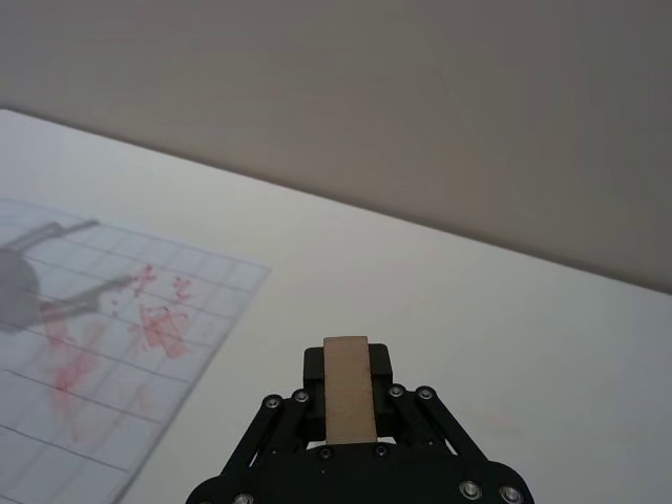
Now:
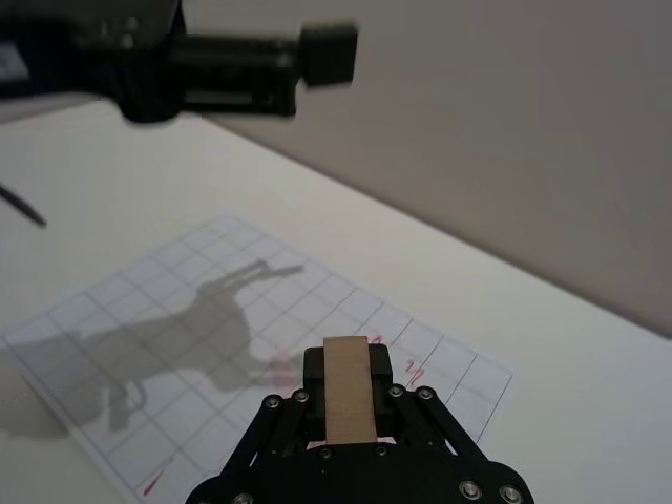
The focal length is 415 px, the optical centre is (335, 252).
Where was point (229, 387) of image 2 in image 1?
[28, 333]
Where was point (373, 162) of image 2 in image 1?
[166, 123]
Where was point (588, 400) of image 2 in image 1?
[343, 277]
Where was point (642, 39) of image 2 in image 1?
out of view
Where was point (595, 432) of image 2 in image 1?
[346, 296]
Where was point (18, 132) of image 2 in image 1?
out of view
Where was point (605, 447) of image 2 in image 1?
[352, 305]
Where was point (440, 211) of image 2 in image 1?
[233, 158]
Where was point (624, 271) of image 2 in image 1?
[370, 178]
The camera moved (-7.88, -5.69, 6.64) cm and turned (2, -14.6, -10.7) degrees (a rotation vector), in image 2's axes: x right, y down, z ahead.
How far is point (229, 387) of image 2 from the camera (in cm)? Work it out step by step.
Match in image 1: (28, 333)
Lens distortion: small
With the camera's turn undone = (28, 333) rotated by (-2, 14.6, 10.7) degrees = (158, 294)
Shift in y = 294 - 387 = -93 px
Pixels from centre = 294 - 252 = 42 px
Depth = (focal length * move down - pixels from centre * move ahead) / shift = (415 * (-5.69) - 42 * 6.64) / (-93) = (-2361.35 - 278.88) / (-93) = -2640.23 / (-93) = 28.4 cm
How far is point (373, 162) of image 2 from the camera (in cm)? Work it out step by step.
Match in image 1: (166, 123)
Lens distortion: small
With the camera's turn undone = (166, 123) rotated by (-2, 14.6, 10.7) degrees = (304, 128)
Shift in x = 304 - 373 = -69 px
Pixels from centre = 304 - 335 = -31 px
Depth = (focal length * move right - pixels from centre * move ahead) / shift = (415 * (-7.88) - (-31) * 6.64) / (-69) = (-3270.2 - (-205.84)) / (-69) = -3064.36 / (-69) = 44.4 cm
